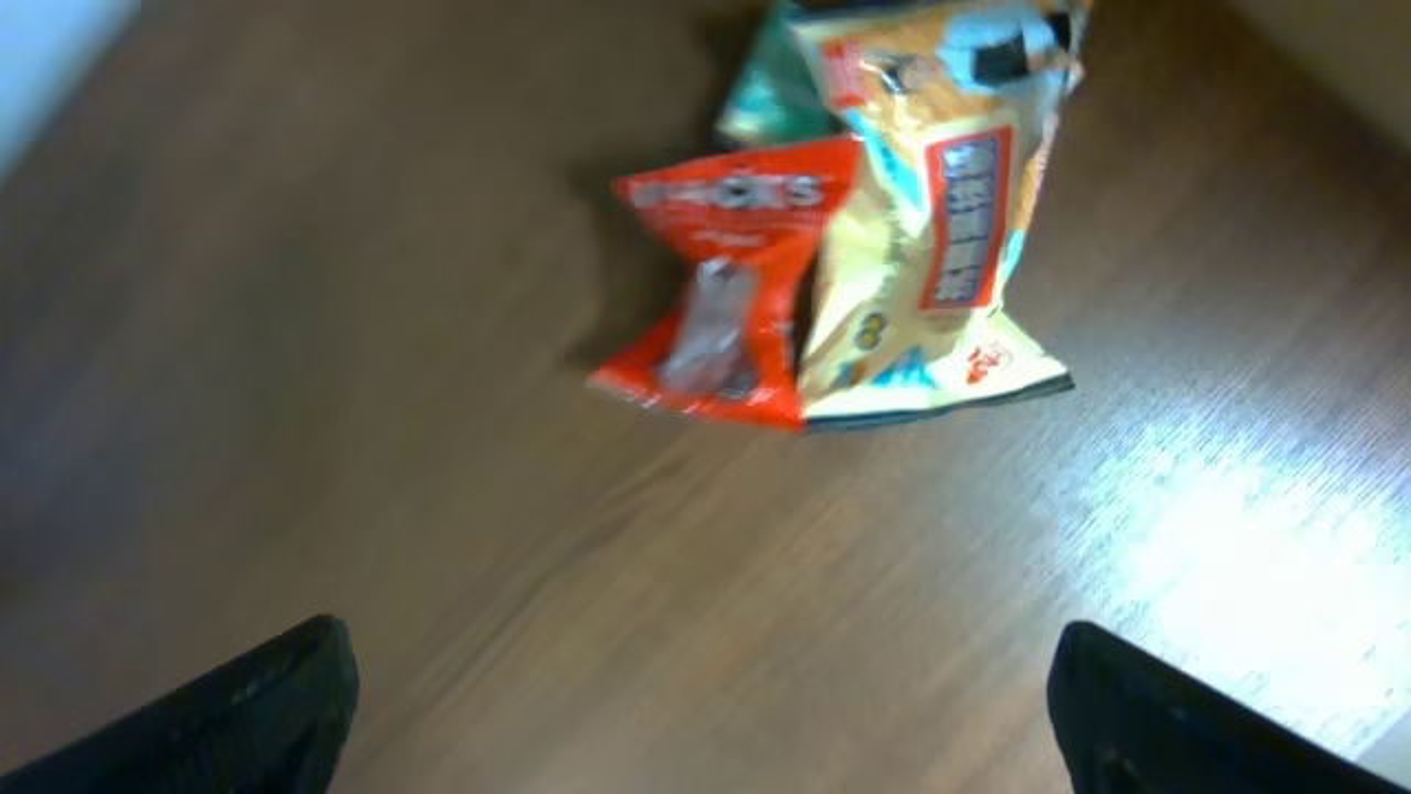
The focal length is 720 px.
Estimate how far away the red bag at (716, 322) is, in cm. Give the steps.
Actual span: about 13.1 cm
Edges: (703, 416), (740, 152)
Span in pixels = sqrt((740 - 703)^2 + (416 - 152)^2) = 267 px
Depth = focal length * actual span / span in pixels = 720 * 13.1 / 267 = 35.3 cm
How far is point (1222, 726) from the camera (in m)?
0.07
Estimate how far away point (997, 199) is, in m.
0.35
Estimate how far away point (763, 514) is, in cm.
40.0
